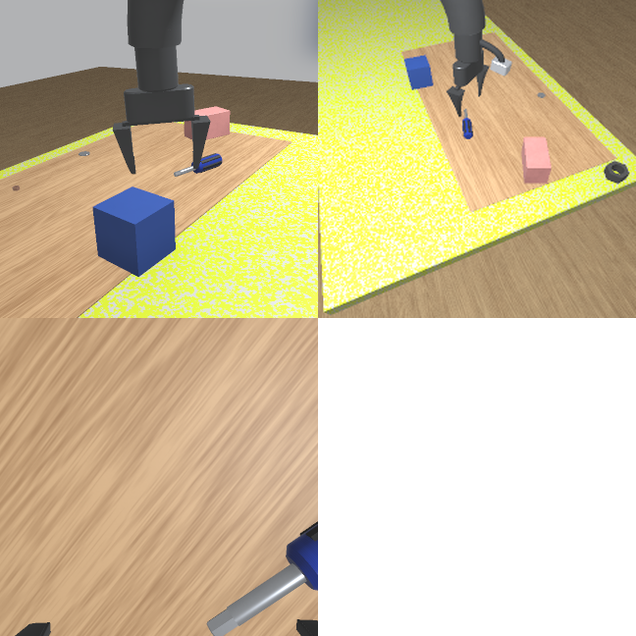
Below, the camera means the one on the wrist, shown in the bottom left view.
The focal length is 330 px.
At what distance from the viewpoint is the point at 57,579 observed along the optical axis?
13.1 cm

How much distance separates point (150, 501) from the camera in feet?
0.425

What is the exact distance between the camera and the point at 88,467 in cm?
12.6

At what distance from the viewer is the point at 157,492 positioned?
129mm

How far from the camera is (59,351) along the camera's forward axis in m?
0.119

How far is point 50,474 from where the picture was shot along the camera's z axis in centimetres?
12.5

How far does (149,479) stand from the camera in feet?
0.420

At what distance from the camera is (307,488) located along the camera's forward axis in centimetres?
13.4
